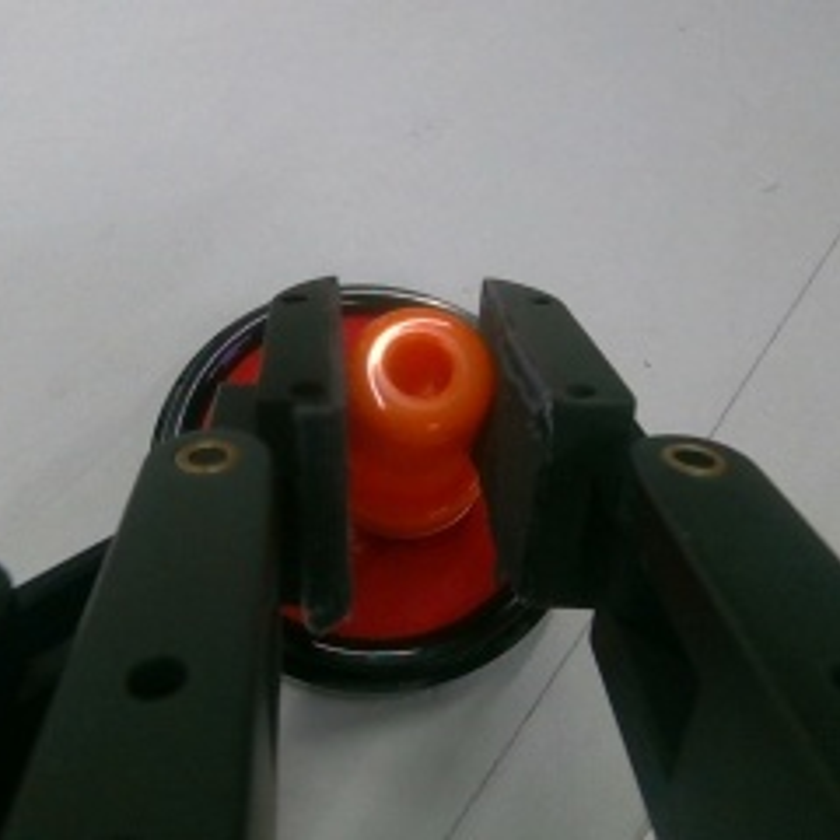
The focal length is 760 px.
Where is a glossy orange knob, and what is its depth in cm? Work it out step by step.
Location: (421, 376)
Endpoints: (420, 309), (420, 533)
Apparent span = 533 − 309 = 224 px
True span ≈ 3.0 cm
Distance from the camera = focal length × true span / apparent span = 760 × 3.0 / 224 = 10.2 cm
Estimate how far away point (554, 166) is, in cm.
16.7
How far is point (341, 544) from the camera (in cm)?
7.8
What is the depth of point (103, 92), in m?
0.166
